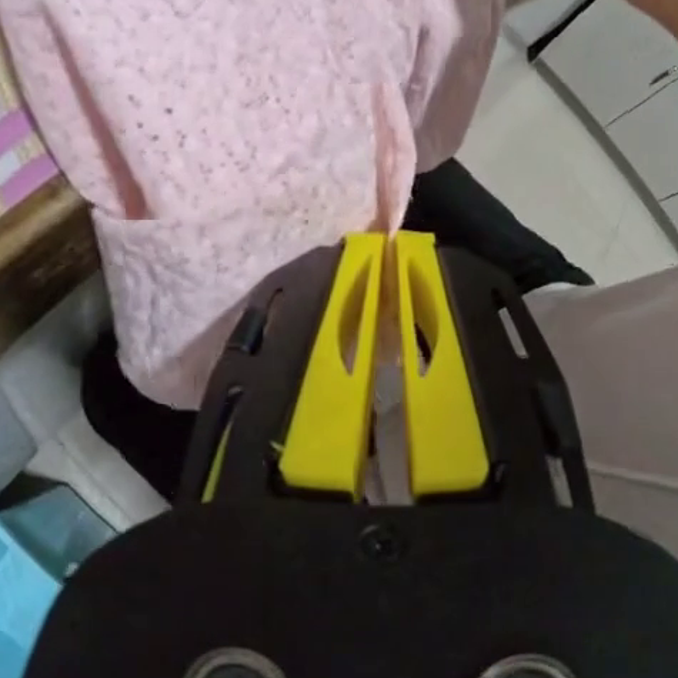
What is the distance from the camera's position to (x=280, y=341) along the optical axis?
89 millimetres

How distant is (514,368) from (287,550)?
55 mm

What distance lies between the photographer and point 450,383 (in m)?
0.079

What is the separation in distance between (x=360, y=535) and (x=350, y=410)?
0.086 feet

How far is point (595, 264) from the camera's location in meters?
1.003

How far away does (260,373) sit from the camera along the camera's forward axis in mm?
84

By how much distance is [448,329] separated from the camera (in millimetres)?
88

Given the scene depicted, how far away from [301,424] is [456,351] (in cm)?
3.5

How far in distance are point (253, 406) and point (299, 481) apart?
1.7 centimetres

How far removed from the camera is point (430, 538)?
0.178 feet

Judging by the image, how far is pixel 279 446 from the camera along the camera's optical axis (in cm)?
7.4

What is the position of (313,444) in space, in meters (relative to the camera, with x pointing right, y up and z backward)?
(-0.005, -0.019, -0.074)

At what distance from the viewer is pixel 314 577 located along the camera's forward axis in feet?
0.172

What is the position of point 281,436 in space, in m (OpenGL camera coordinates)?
(-0.011, -0.018, -0.075)

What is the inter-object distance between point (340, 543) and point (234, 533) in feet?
0.051

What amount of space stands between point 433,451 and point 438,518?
0.053 feet

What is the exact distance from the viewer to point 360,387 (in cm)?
8.1

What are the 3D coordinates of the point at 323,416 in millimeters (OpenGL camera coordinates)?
(-3, -15, -77)
